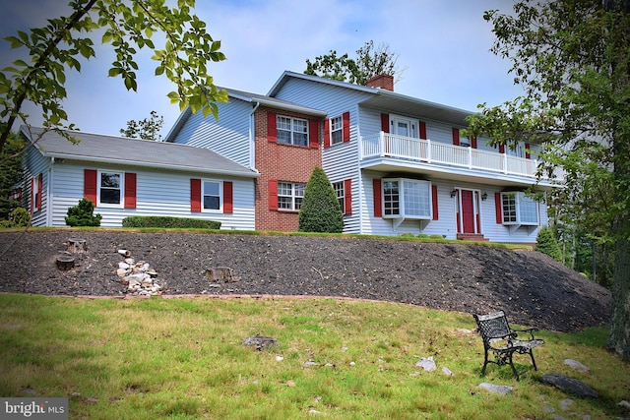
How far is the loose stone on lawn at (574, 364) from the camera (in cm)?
803.9
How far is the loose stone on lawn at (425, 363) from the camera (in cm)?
702.3
